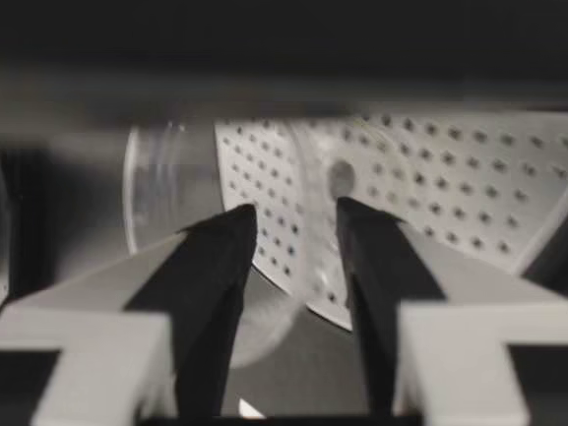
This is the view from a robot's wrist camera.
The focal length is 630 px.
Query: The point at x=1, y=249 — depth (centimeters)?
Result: 55.4
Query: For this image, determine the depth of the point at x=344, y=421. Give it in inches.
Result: 2.3
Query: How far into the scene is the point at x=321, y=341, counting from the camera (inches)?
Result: 12.0
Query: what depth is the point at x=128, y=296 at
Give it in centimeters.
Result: 7.1
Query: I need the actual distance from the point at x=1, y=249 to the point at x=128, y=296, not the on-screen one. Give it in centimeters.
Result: 53.8
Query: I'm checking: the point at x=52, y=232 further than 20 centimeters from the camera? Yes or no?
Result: Yes
